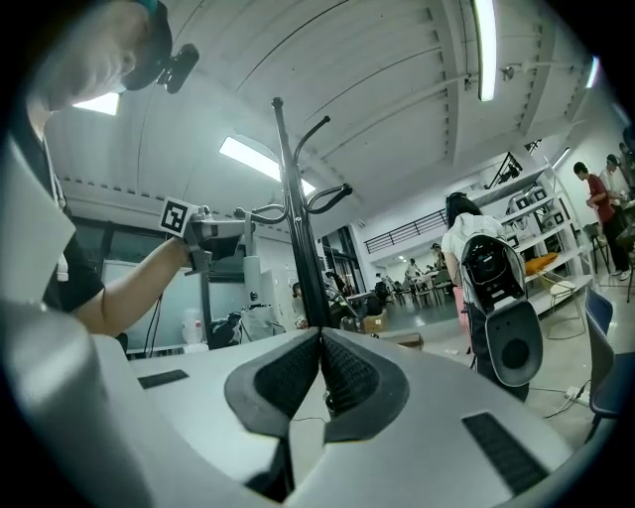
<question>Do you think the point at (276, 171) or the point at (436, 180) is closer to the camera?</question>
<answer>The point at (276, 171)</answer>
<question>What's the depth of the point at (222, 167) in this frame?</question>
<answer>1.51 metres</answer>
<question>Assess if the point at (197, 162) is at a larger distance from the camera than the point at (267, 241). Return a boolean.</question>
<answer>False</answer>
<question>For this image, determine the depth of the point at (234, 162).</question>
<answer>1.50 metres</answer>
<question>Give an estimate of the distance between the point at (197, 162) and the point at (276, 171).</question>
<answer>1.01 metres</answer>
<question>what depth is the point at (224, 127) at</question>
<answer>1.08 metres</answer>
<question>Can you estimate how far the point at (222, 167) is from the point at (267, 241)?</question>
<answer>1.81 metres</answer>
